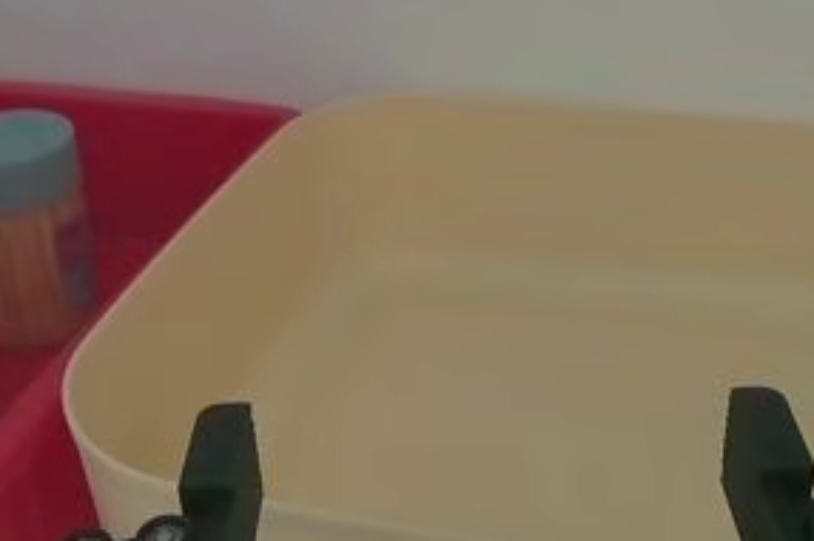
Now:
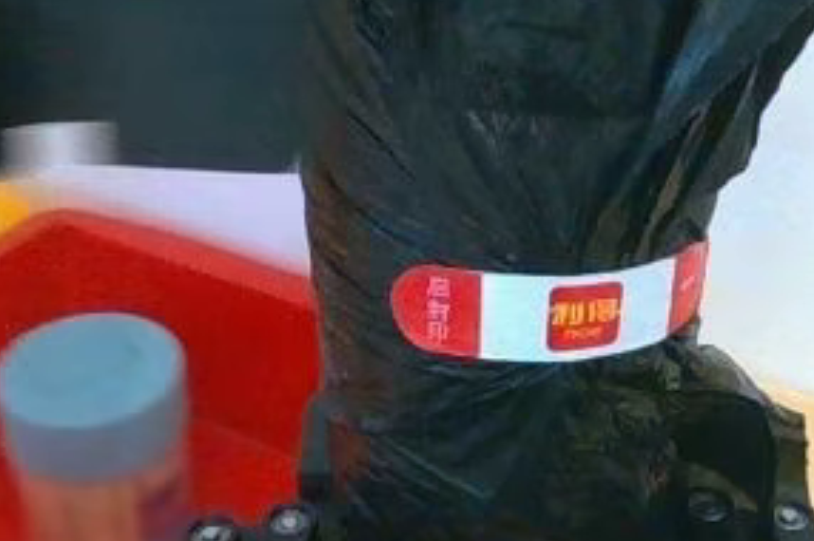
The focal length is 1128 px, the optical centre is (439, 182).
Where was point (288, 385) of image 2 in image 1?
[153, 178]
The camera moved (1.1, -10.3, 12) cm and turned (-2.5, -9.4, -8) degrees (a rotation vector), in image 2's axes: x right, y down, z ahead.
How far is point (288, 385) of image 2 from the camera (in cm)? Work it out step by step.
In image 1: (153, 178)
Lens distortion: small
Without the rotation = (153, 178) rotated by (2.5, 9.4, 8) degrees = (349, 103)
Disparity in y = 103 - 385 = -282 px
Pixels from centre = 103 - 182 = -79 px
Depth = (focal length * move down - pixels from centre * move ahead) / disparity = (1128 * (-10.3) - (-79) * 12) / (-282) = (-11618.4 - (-948)) / (-282) = -10670.4 / (-282) = 37.8 cm
